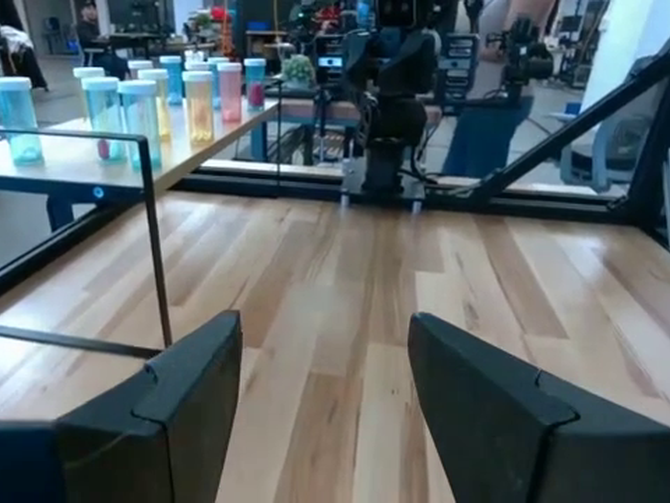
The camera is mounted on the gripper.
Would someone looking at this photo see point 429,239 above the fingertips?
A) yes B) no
A
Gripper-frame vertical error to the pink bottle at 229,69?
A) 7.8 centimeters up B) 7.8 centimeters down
A
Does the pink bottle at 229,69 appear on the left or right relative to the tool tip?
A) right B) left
B
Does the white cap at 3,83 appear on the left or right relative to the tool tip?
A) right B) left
B
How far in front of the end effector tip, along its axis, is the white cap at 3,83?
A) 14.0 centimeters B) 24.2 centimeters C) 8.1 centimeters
B
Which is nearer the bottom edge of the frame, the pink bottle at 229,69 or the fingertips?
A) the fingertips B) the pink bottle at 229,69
A
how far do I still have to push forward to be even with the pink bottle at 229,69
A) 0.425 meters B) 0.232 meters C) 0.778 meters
A
